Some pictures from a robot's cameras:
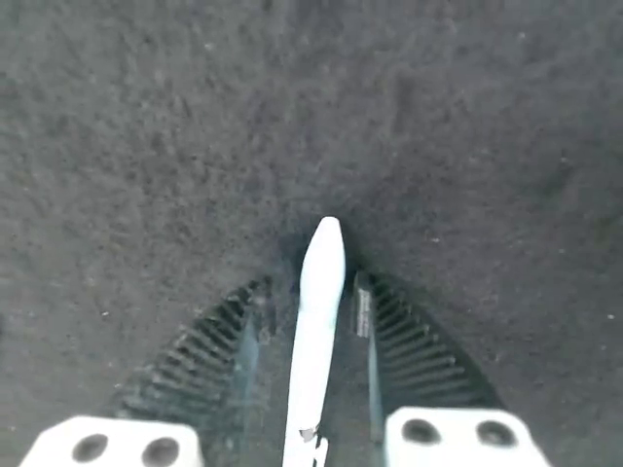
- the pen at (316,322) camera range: 5 in.
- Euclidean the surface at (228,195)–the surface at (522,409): 5 in.
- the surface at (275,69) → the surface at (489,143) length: 2 in.
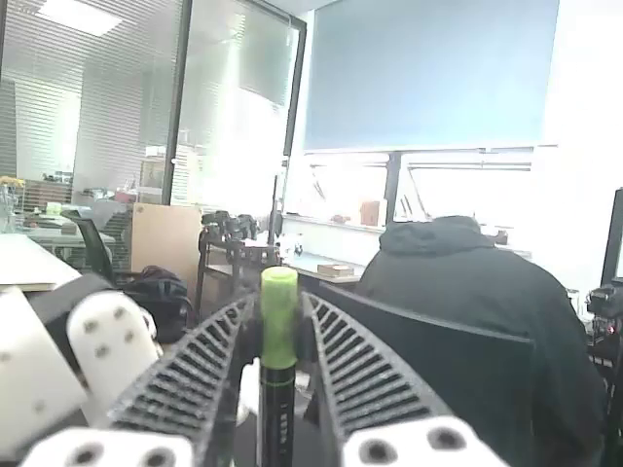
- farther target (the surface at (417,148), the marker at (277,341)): The surface at (417,148).
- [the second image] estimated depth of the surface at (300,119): 142 in.
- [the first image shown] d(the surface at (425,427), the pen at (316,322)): 2 in.
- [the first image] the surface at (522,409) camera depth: 6 in.
